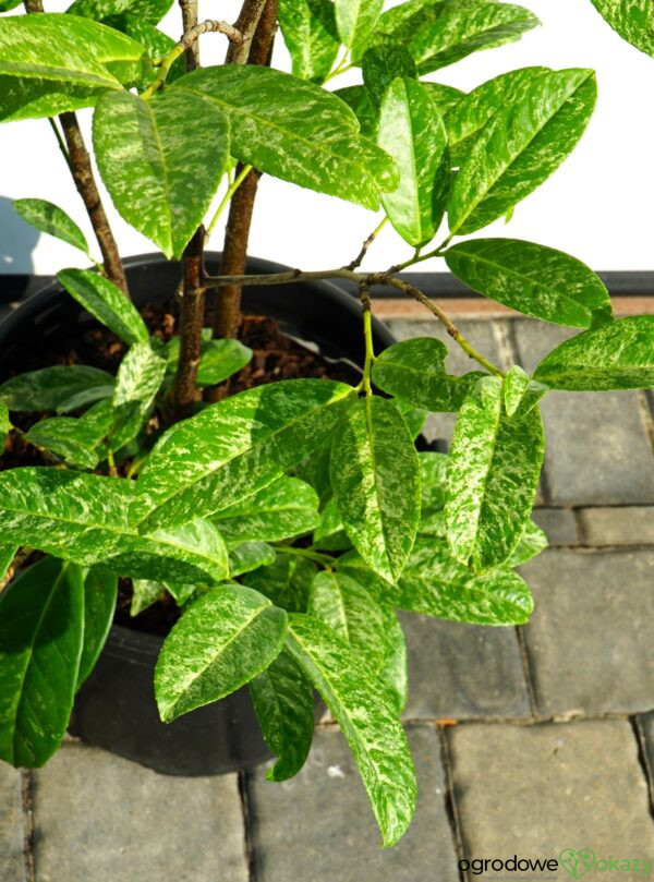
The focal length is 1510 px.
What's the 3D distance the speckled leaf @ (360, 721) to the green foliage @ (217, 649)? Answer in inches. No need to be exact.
The distance of the speckled leaf @ (360, 721) from the green foliage @ (217, 649) is about 4 in.

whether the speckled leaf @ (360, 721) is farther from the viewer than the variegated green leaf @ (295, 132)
yes

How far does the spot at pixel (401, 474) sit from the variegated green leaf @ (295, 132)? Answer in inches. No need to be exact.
The distance separating the variegated green leaf @ (295, 132) and the spot at pixel (401, 474) is roughly 8 in.

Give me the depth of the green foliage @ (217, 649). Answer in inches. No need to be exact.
The range from the camera to the green foliage @ (217, 649) is 34 in.

